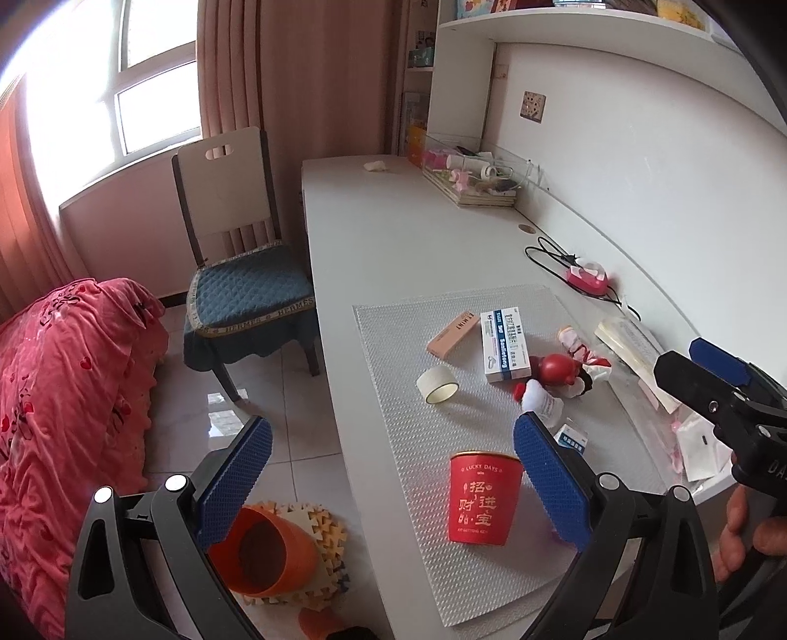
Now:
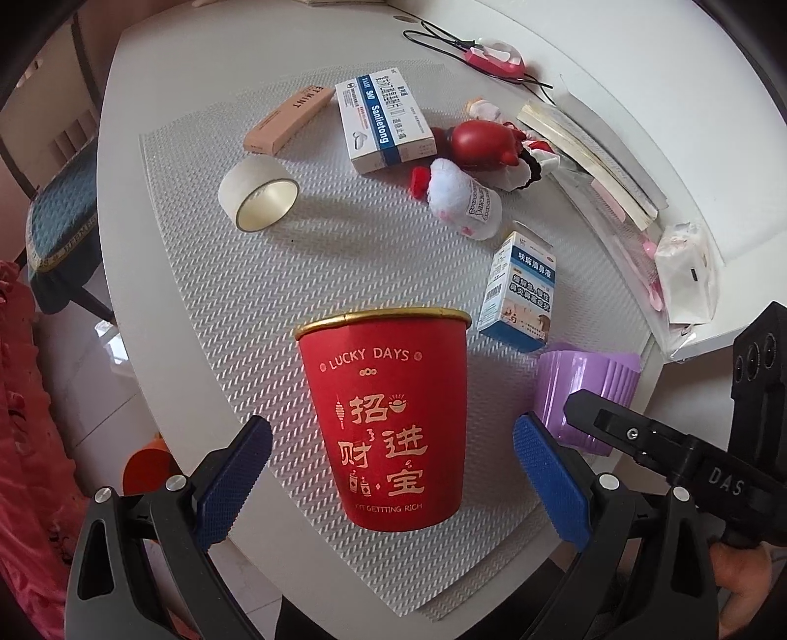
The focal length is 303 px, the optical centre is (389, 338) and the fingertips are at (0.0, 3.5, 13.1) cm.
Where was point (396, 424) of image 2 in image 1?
[486, 494]
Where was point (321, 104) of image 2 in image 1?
[471, 327]
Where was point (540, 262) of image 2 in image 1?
[576, 442]
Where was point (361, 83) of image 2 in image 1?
[496, 317]
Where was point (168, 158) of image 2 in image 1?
[378, 336]
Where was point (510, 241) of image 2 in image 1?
[561, 430]
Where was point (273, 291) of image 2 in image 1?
[435, 437]
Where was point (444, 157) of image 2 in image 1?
[535, 378]
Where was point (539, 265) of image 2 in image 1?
[575, 444]
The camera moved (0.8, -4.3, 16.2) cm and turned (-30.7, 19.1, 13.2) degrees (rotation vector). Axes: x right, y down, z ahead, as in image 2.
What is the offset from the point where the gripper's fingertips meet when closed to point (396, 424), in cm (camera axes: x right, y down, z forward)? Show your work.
Match in image 1: (486, 494)
Lens distortion: too large to triangulate
Depth by eye ≈ 9.5 cm
Right of the camera = (x - centre x) × depth / focal length = (396 - 389) × 9.5 / 303 = 0.2 cm
Down from the camera = (y - centre y) × depth / focal length = (424 - 338) × 9.5 / 303 = 2.7 cm
From the fingertips = (right, down, depth) - fingertips = (0.2, 2.7, 9.5) - (0.0, 3.5, 13.1) = (0.2, -0.8, -3.6) cm
If I closed now, would that point be between the fingertips? maybe
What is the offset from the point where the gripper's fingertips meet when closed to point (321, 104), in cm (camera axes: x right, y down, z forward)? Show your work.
Match in image 1: (471, 327)
Lens distortion: too large to triangulate
Depth by eye ≈ 18.5 cm
Right of the camera ≈ -5.5 cm
Down from the camera ≈ -18.8 cm
From the fingertips = (right, down, depth) - fingertips = (-5.5, -18.8, 18.5) - (0.0, 3.5, 13.1) = (-5.5, -22.3, 5.4) cm
If I closed now, would that point be between the fingertips? no
